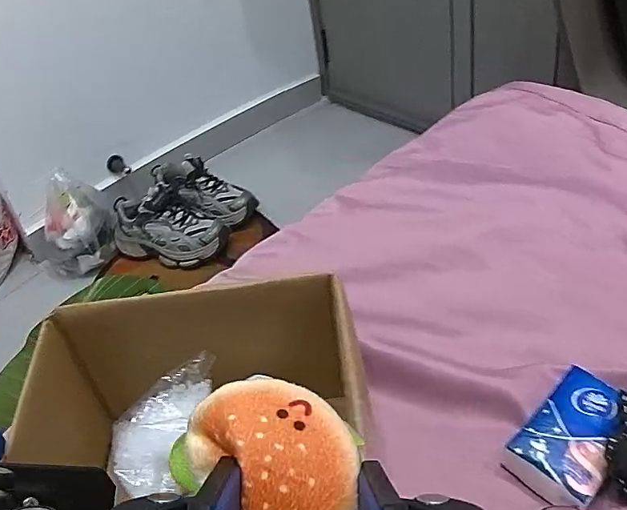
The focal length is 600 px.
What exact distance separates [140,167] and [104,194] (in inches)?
5.88

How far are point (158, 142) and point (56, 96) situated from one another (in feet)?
1.00

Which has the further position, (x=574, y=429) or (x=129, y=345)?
(x=129, y=345)

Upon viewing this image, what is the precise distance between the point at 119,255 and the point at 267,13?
74.9cm

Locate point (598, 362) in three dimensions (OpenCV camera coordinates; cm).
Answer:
(17.4, 6.1, 33.1)

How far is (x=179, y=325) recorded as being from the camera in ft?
1.00

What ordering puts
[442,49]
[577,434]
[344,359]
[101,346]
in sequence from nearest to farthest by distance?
[344,359], [577,434], [101,346], [442,49]

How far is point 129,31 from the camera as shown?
4.119 ft

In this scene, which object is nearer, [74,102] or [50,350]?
[50,350]

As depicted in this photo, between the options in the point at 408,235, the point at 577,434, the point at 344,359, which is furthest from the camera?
the point at 408,235

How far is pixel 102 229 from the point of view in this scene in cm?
120.7

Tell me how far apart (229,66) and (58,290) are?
2.327 ft

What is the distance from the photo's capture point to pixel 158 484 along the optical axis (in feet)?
0.92

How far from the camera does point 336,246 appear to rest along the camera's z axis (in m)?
0.45

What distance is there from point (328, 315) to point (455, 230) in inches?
6.86

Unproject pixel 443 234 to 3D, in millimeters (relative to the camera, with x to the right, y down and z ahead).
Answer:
(96, -16, 439)

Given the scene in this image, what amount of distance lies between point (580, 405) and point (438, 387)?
0.08 metres

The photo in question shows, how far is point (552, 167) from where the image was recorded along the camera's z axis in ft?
1.57

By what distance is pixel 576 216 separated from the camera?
16.84 inches

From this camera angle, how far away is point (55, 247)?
119.9 centimetres

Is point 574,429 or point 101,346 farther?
point 101,346

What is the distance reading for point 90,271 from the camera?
121.9cm

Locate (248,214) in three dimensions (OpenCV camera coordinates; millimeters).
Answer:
(-138, -87, 1274)
